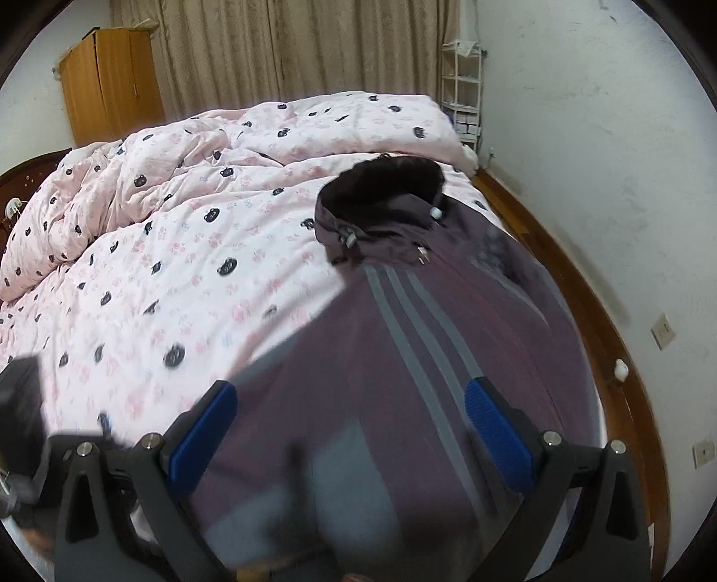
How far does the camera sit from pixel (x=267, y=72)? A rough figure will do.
139 centimeters
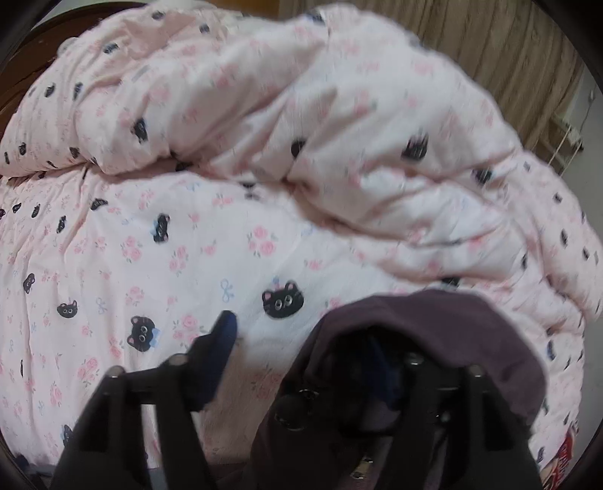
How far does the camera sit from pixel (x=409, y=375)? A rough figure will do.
7 centimeters
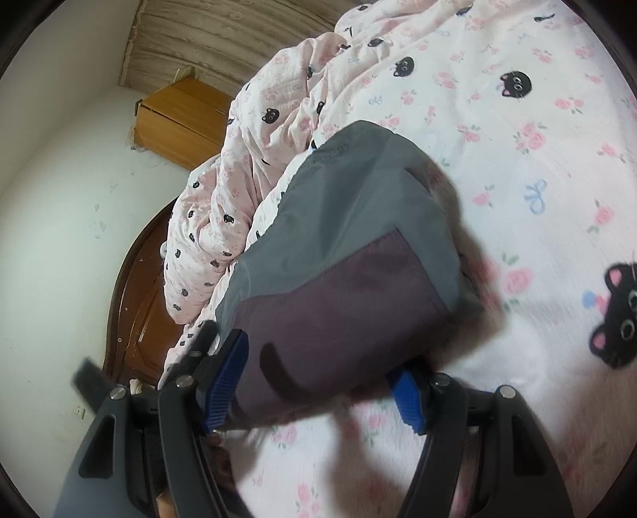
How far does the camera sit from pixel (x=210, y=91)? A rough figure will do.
162 centimeters
